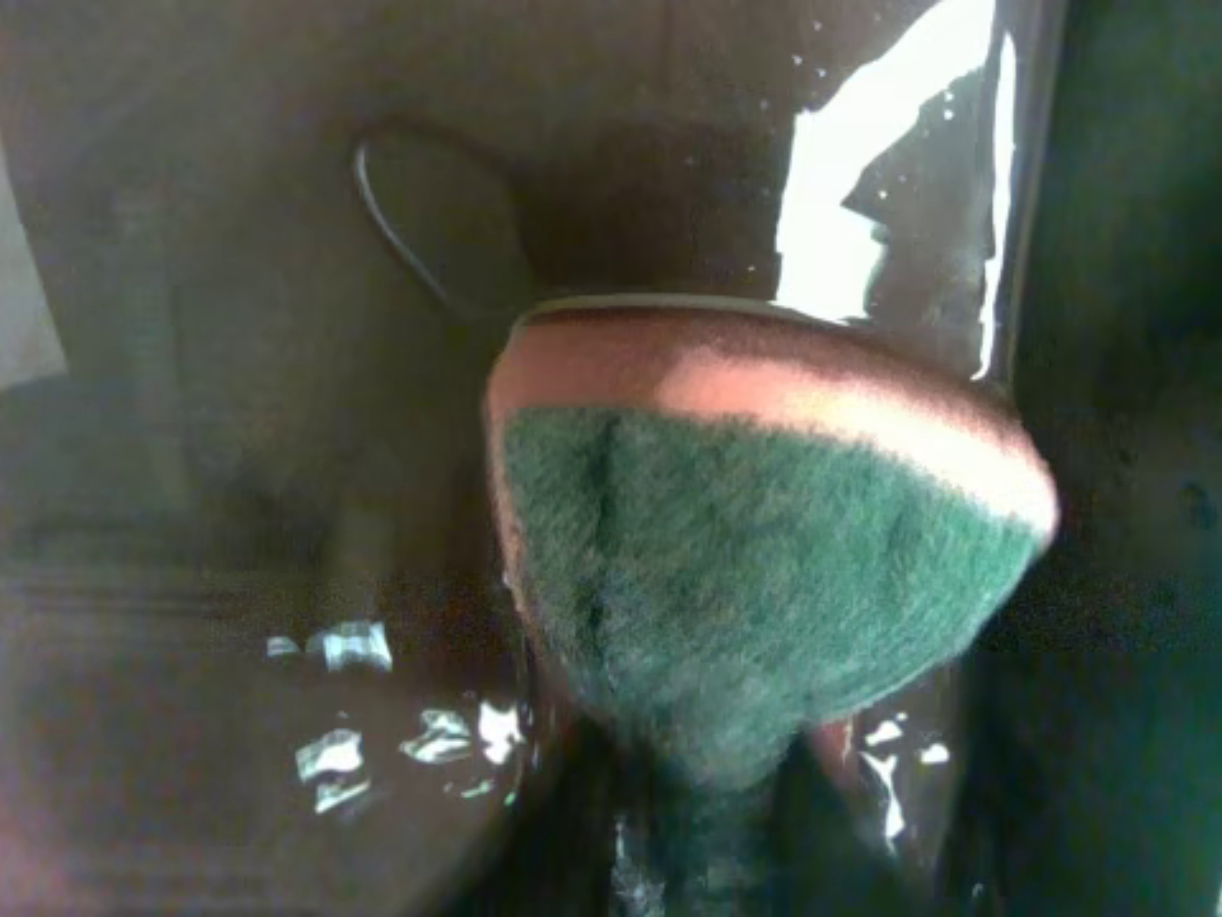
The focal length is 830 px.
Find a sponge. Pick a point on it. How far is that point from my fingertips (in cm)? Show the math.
Where the fingertips would meet: pixel (684, 753), depth ≈ 9.5 cm
Sponge: pixel (777, 505), depth ≈ 6.8 cm
Ahead = object depth - fingertip depth = 6.8 - 9.5 = -2.7 cm
Right of the fingertips ≈ 0.8 cm
Down from the fingertips ≈ -3.0 cm
Distance = √(ahead² + right² + down²) = √((-2.7)² + 0.8² + (-3.0)²) = 4.1 cm
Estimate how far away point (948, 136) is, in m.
0.089
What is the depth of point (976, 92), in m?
0.088
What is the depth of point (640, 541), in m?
0.070
